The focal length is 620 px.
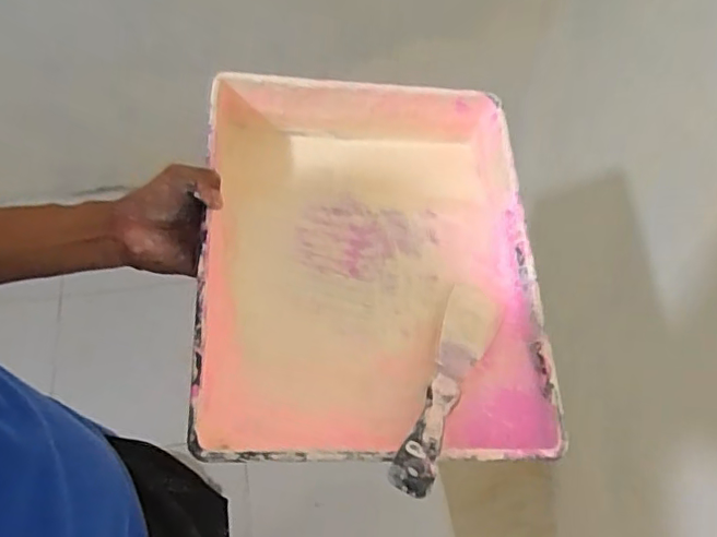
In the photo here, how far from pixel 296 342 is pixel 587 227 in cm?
69.5

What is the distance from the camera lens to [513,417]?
1.654ft

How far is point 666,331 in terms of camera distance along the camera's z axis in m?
0.932

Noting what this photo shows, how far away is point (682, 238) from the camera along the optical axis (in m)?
0.877

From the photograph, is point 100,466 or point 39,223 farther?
point 39,223

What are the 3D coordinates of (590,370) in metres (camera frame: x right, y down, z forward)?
(0.400, 0.176, 1.065)

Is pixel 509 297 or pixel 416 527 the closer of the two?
pixel 509 297

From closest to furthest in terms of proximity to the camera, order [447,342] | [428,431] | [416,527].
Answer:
[428,431]
[447,342]
[416,527]

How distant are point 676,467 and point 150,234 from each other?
2.786 feet

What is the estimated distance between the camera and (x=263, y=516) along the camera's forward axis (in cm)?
123.9

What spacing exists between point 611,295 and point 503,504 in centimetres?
59.0

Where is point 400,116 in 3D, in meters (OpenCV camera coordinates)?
(0.042, -0.152, 0.614)

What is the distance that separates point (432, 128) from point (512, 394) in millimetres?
277

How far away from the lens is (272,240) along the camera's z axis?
551 mm

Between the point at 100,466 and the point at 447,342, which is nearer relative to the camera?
the point at 100,466

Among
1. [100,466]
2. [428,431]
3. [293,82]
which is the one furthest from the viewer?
[293,82]

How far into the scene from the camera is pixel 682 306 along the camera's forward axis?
89.8cm

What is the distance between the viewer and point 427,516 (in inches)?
47.92

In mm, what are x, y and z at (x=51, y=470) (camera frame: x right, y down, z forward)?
(-162, 107, 327)

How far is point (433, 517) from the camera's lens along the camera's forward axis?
1.213m

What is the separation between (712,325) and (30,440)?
0.828 metres

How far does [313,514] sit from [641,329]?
721mm

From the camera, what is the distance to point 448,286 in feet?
1.824
